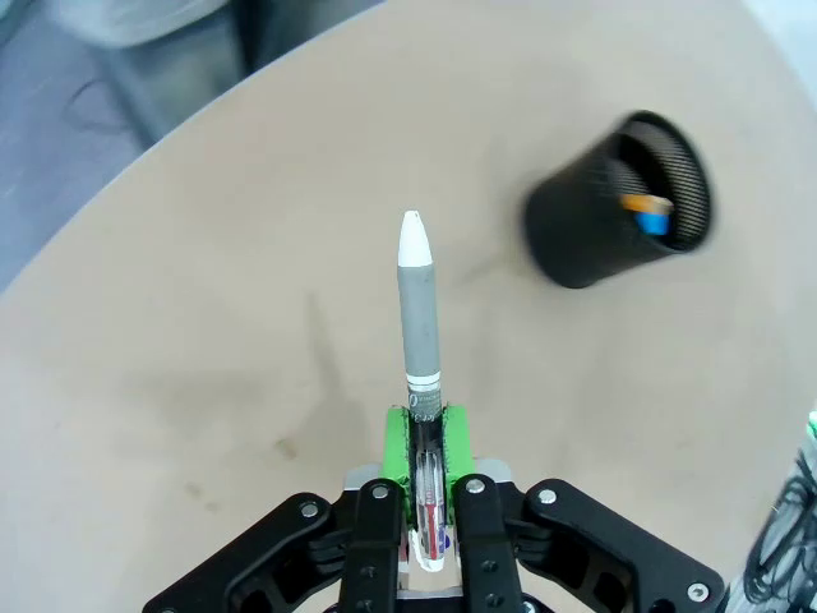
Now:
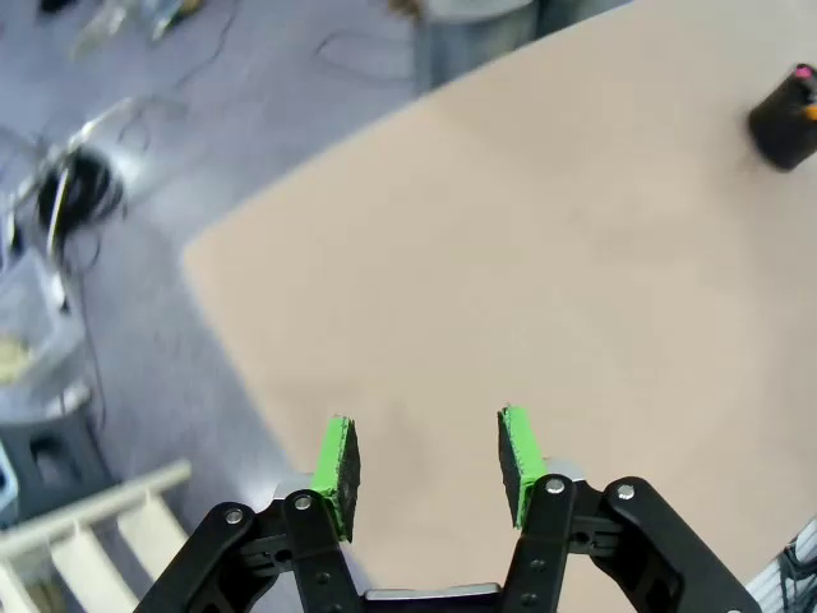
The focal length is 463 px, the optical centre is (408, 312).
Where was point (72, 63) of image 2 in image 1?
out of view
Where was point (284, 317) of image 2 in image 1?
out of view
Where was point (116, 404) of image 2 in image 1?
out of view
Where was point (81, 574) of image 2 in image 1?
out of view
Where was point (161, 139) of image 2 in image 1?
out of view
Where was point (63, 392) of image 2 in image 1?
out of view
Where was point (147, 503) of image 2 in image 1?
out of view
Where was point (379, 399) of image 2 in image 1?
out of view
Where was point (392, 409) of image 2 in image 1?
out of view
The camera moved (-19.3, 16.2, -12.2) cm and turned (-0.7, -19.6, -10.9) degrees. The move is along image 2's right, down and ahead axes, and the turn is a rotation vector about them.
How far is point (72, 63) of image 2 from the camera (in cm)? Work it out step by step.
In image 1: out of view, so can't triangulate
Depth: about 151.7 cm
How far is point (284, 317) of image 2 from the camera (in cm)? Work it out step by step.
In image 1: out of view, so can't triangulate
Depth: about 38.3 cm
